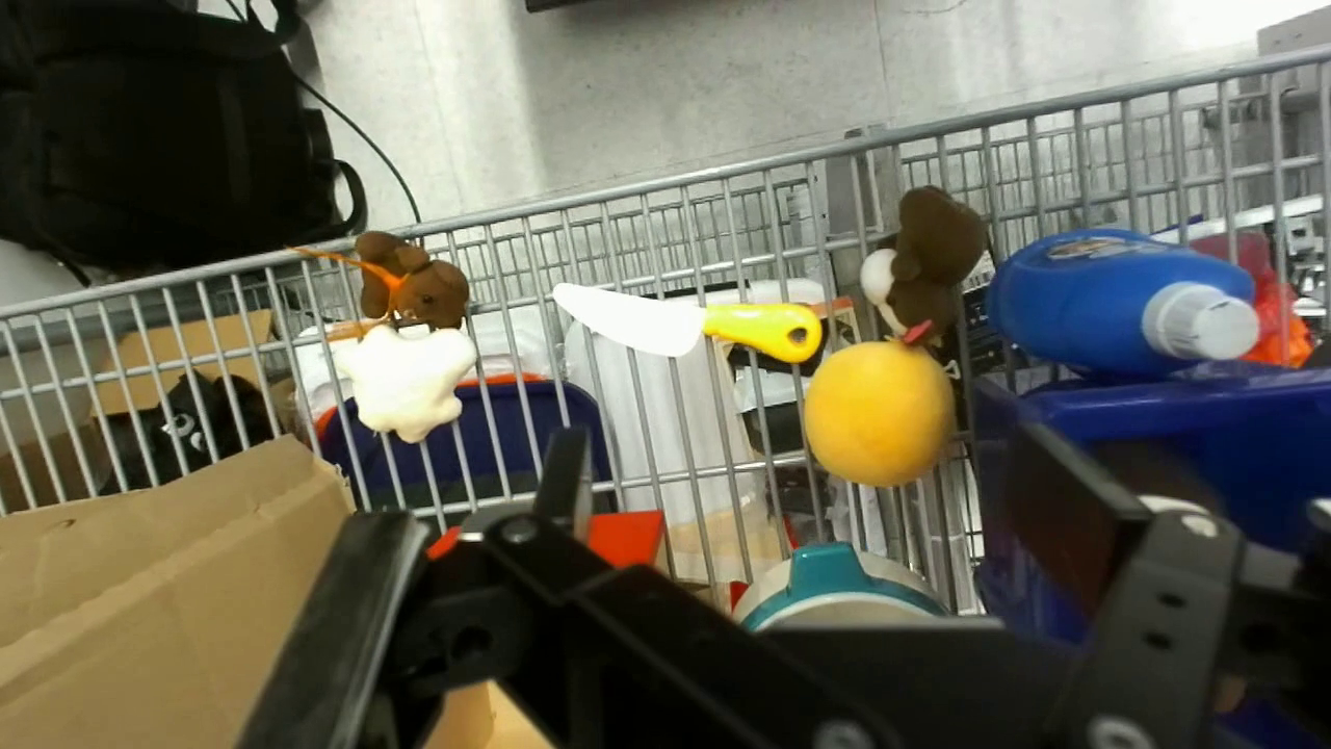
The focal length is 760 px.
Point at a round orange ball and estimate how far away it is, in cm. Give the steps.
Position in the image: (881, 413)
Edges: (805, 413), (954, 413)
Span in pixels = 954 - 805 = 149 px
Real span ≈ 6.3 cm
Depth = focal length · real span / span in pixels = 760 · 6.3 / 149 = 32.1 cm
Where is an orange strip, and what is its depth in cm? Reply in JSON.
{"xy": [397, 282], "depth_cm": 36.1}
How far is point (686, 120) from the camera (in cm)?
105.3
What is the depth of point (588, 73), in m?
1.05
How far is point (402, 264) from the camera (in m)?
0.36
